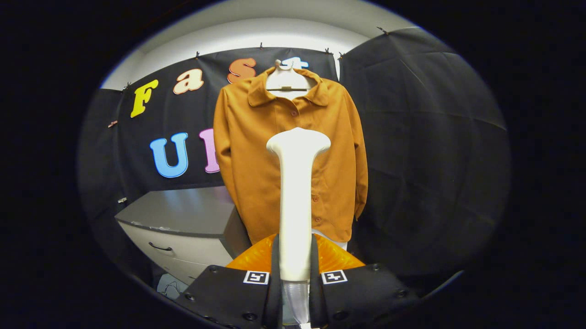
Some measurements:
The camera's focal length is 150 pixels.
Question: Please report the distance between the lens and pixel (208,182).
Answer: 860 millimetres

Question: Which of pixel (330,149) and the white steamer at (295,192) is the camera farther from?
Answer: Pixel (330,149)

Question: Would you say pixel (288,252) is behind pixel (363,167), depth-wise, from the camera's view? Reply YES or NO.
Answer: NO

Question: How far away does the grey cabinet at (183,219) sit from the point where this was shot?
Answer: 291 millimetres

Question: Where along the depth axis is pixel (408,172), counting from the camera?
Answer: 591 millimetres

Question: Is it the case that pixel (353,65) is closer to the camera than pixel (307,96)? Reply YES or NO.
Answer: NO

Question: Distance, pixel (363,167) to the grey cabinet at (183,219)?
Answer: 577 millimetres

